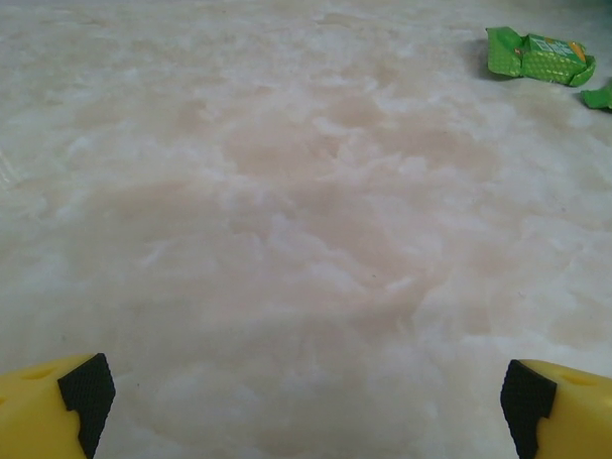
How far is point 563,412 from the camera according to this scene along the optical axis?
0.076 metres

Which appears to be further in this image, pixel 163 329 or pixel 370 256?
pixel 370 256

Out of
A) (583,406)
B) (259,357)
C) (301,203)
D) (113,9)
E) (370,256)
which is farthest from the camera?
(113,9)

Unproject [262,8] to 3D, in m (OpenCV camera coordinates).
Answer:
(-0.041, -0.209, 0.375)

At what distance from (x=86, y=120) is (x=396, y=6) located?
301 millimetres

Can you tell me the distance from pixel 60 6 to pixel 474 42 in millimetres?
380

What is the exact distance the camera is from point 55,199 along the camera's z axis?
214 mm

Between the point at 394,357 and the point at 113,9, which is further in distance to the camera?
the point at 113,9

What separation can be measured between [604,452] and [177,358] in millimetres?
140

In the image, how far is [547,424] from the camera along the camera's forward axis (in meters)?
0.080

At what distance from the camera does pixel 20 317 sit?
170mm

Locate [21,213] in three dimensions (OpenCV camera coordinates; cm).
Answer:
(-15.1, -0.9, 20.7)

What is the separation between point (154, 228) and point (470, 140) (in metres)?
0.198

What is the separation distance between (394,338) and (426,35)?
0.287 meters

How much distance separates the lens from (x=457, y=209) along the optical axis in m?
0.215

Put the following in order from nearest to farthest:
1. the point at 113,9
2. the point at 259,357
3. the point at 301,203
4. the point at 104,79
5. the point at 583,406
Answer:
1. the point at 583,406
2. the point at 259,357
3. the point at 301,203
4. the point at 104,79
5. the point at 113,9

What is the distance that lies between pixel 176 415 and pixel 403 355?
0.092 metres

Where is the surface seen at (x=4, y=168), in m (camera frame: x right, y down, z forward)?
(-0.176, -0.035, 0.229)

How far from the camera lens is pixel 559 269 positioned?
0.191 m

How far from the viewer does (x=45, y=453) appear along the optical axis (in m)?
0.071

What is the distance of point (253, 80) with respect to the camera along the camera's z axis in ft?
0.966

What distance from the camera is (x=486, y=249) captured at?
198 mm

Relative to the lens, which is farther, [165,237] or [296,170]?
[296,170]
